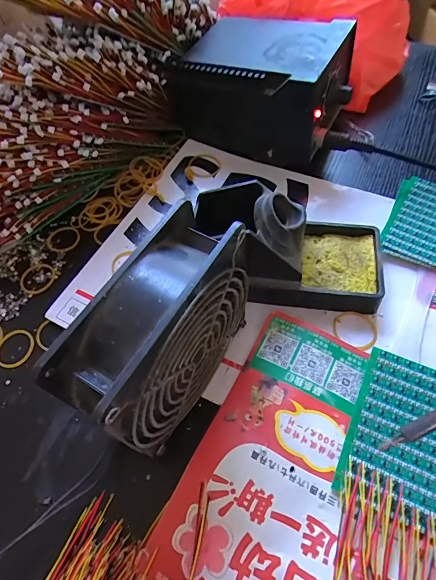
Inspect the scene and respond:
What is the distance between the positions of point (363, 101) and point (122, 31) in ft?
0.893

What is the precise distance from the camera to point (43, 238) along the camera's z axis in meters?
0.354

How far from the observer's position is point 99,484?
241 mm

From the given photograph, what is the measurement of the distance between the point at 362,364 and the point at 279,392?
65mm

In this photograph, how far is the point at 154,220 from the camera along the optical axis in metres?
0.357

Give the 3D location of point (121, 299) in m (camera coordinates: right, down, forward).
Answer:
(-0.045, 0.004, 0.176)

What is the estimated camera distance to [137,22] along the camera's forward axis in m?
0.323

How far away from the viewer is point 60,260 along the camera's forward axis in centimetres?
33.8

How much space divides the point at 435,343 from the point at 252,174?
9.09 inches

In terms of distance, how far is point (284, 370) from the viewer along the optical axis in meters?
0.270

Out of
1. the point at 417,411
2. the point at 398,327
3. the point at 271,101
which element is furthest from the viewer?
the point at 271,101

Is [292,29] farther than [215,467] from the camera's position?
Yes

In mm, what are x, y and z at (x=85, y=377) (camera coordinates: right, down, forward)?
(-60, 40, 169)

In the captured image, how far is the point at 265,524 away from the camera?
0.221m

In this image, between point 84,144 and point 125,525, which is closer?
point 125,525

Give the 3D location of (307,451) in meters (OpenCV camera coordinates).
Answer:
(0.058, 0.105, 0.242)

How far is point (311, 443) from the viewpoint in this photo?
0.245 m

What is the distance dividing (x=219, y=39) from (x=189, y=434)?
1.215ft

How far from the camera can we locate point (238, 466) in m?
0.236

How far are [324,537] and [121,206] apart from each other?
1.027 ft

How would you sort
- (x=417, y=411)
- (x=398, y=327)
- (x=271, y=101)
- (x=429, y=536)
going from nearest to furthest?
(x=429, y=536) < (x=417, y=411) < (x=398, y=327) < (x=271, y=101)

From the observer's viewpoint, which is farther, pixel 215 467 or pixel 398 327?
pixel 398 327

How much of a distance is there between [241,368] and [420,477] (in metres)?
0.130
